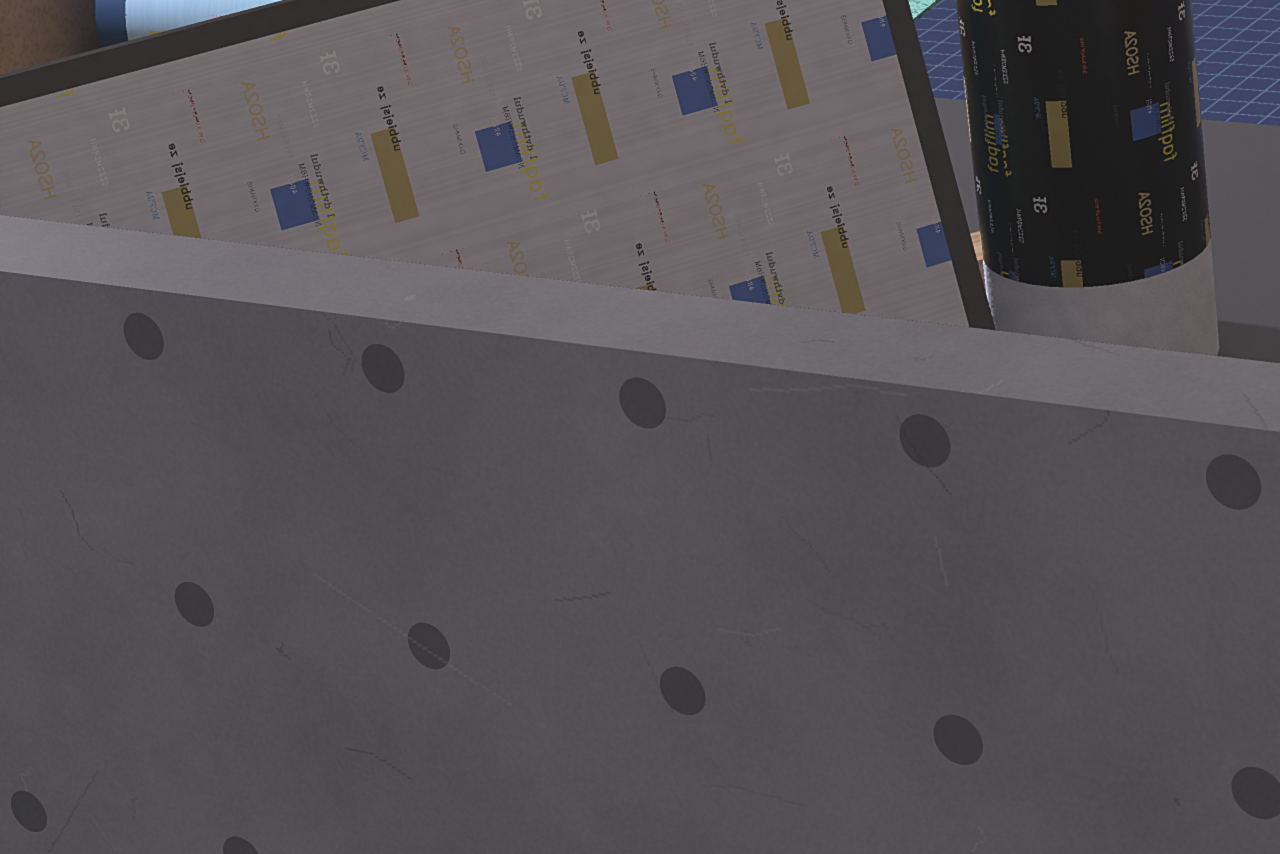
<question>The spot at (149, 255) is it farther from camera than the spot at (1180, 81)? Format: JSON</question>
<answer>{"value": false}</answer>
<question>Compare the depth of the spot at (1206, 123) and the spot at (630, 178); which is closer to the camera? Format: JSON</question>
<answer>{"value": "spot at (630, 178)"}</answer>
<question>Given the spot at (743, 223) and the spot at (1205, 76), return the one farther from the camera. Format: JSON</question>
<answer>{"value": "spot at (1205, 76)"}</answer>
